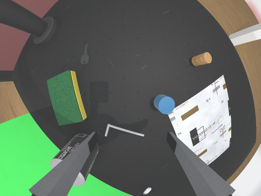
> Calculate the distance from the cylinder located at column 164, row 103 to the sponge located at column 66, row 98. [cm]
19.3
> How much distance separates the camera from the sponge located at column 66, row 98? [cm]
18.4
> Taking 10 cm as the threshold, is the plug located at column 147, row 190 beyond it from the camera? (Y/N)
Y
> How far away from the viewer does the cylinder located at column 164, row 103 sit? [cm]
17.6
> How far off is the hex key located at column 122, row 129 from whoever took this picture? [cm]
21.7
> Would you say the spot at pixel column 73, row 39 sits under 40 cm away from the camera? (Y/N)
Y
